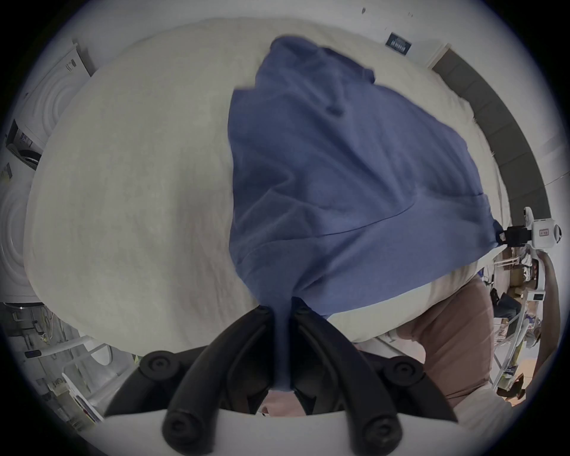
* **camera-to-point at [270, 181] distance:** 0.141 m.
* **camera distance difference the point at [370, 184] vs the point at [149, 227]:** 0.029 m.
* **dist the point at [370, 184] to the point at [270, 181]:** 0.102 m.
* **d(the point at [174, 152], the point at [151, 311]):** 0.165 m.
